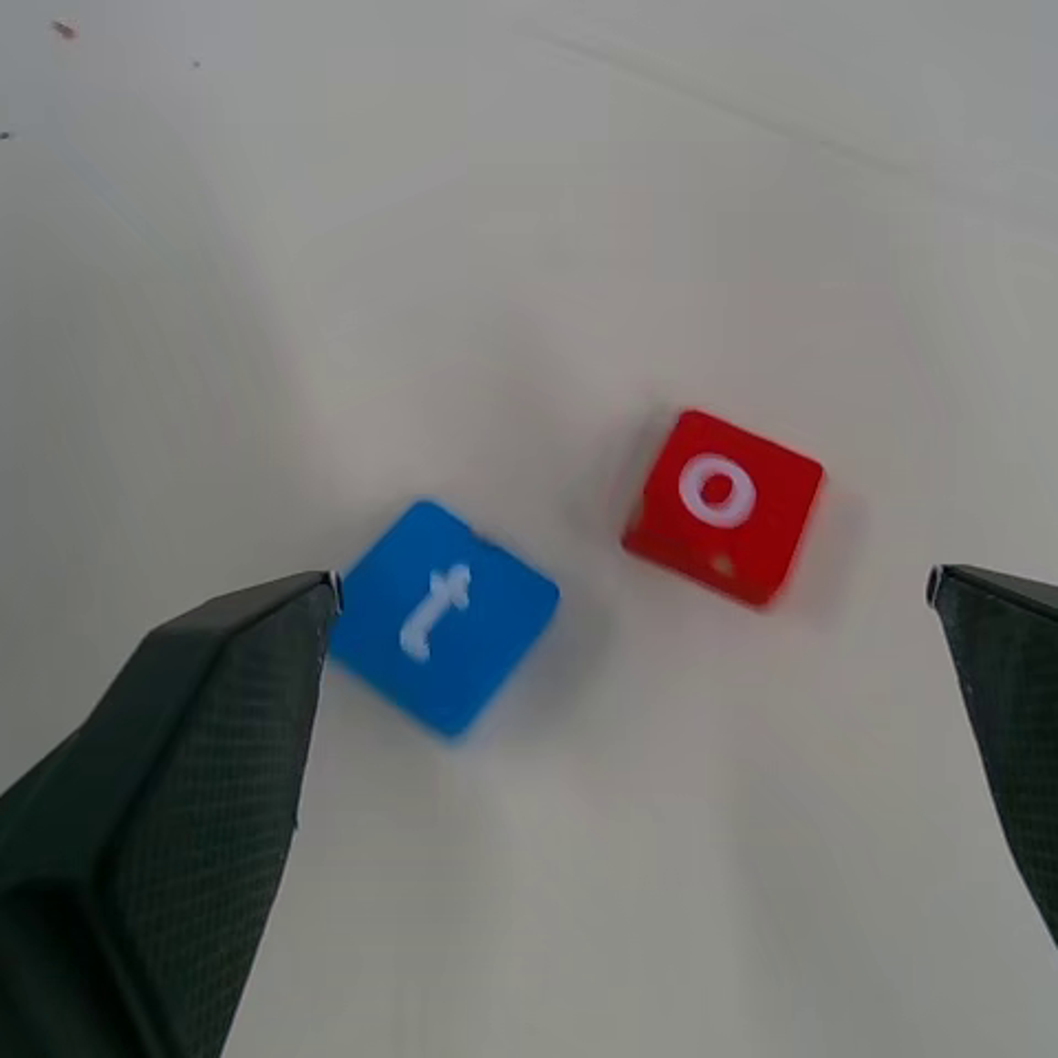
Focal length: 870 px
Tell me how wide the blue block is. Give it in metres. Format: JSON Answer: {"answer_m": 0.035}
